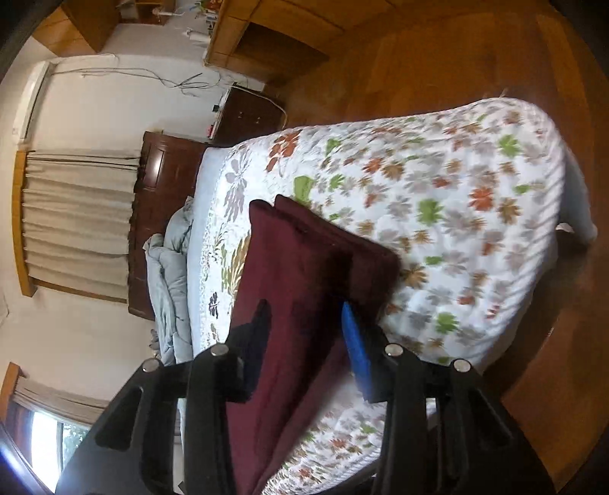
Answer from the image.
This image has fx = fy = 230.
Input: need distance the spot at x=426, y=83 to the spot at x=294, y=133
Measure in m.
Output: That's roughly 0.713 metres.
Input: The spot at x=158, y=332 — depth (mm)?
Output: 1341 millimetres, roughly.
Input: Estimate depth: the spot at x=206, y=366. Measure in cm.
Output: Around 6.8 centimetres.
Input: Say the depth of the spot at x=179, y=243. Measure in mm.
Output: Approximately 1442 millimetres.
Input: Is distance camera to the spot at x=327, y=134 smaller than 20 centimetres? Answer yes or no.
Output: no
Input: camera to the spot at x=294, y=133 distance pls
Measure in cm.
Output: About 35.9 centimetres.
